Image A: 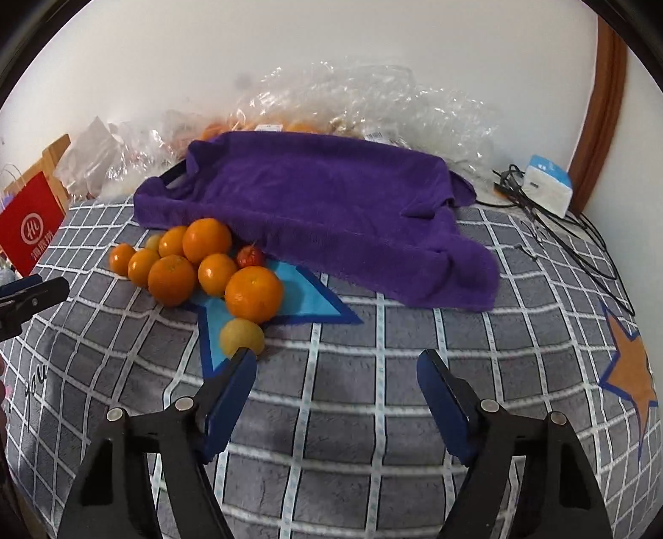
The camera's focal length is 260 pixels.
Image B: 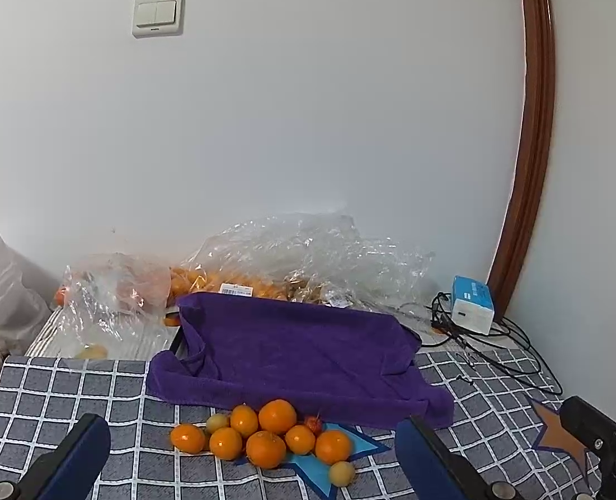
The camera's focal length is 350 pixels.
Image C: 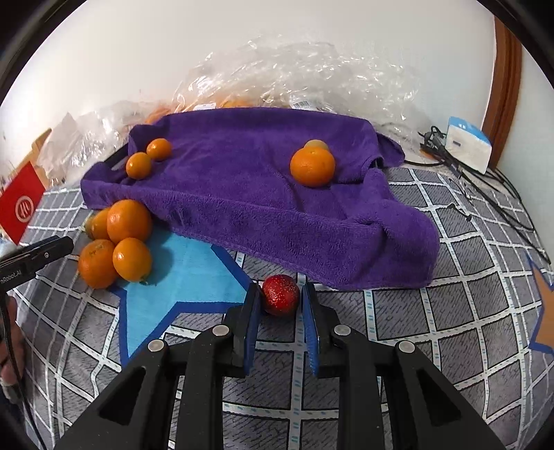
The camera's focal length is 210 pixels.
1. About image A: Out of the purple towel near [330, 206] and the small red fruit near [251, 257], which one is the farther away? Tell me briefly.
The purple towel, it's more distant.
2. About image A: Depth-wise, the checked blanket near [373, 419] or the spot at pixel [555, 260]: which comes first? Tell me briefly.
The checked blanket near [373, 419] sits closer.
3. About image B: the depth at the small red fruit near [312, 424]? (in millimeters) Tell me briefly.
Its depth is about 338 mm.
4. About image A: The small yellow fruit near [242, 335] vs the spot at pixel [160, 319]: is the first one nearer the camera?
yes
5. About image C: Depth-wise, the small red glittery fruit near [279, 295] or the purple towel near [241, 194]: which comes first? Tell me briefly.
Should be the small red glittery fruit.
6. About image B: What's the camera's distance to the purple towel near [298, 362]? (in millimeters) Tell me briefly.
It's about 452 mm away.
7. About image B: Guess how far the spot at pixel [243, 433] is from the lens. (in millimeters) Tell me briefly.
Approximately 310 mm.
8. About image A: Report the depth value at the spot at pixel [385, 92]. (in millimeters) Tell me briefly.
Estimated at 354 mm.
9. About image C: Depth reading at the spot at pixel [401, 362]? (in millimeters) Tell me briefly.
About 56 mm.
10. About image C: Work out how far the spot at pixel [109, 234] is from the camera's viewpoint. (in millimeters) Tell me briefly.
It's roughly 130 mm from the lens.
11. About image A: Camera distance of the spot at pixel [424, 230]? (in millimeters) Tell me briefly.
224 mm from the camera.
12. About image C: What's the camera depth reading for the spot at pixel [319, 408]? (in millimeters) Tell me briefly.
Maybe 79 mm.
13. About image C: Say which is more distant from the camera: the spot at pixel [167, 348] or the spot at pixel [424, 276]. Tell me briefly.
The spot at pixel [424, 276] is farther.
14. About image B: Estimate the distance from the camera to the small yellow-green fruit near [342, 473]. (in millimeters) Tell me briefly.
It's 280 mm away.
